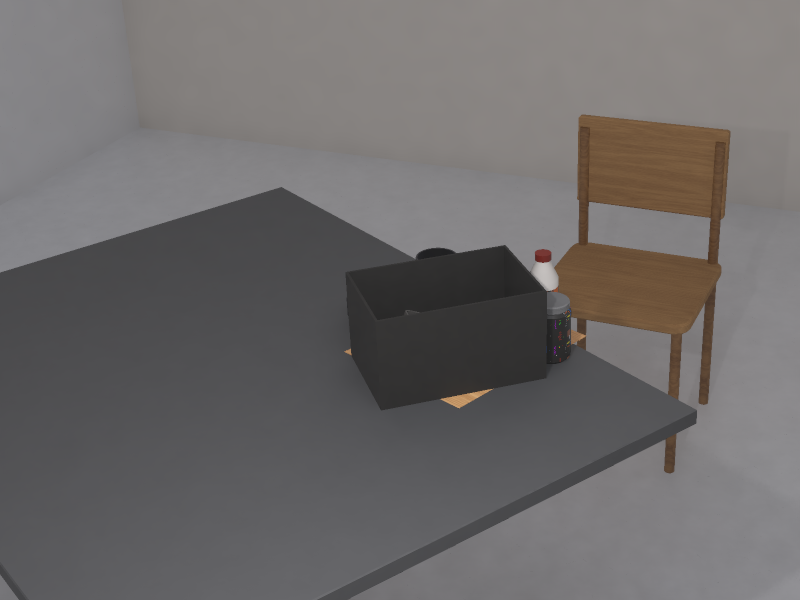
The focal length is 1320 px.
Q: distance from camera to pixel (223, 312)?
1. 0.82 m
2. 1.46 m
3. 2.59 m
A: 3
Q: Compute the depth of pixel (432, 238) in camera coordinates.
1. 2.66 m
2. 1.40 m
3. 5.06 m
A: 3
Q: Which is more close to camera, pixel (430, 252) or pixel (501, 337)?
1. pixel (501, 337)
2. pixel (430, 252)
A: 1
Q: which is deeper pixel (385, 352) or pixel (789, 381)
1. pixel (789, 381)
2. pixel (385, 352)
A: 1
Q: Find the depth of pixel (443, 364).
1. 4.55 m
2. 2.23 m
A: 2
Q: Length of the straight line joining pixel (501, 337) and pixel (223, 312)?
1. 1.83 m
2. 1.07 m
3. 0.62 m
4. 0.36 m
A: 3
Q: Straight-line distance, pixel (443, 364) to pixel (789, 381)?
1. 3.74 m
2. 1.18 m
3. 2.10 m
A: 3
